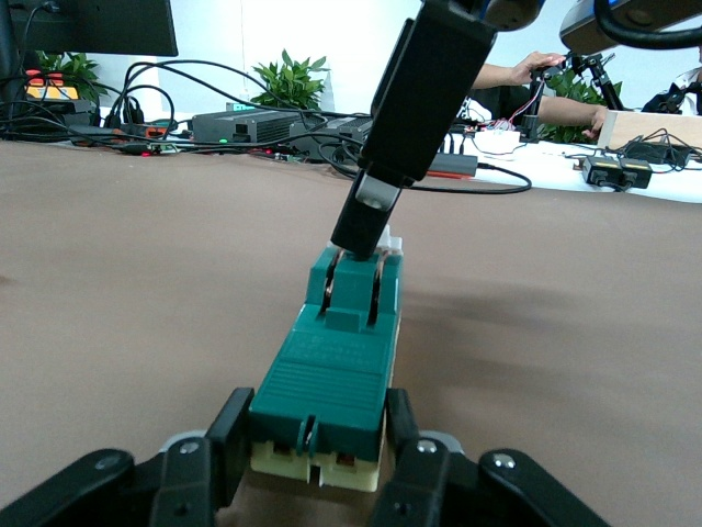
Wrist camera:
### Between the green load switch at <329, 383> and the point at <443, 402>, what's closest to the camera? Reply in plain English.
It looks like the green load switch at <329, 383> is nearer.

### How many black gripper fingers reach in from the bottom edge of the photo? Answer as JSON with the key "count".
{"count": 2}

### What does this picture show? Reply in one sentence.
A robot gripper's black fingers hold a green and cream plastic device that another black arm is also touching, above a brown tabletop with cables, electronics, plants and a person's arms in the background.

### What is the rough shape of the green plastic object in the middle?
A rectangular block

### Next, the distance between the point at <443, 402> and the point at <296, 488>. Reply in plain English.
roughly 7.6 cm

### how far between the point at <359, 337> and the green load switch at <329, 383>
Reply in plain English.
About 3.0 cm, straight-line.

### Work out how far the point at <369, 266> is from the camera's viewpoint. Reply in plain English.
That's 20.0 cm.

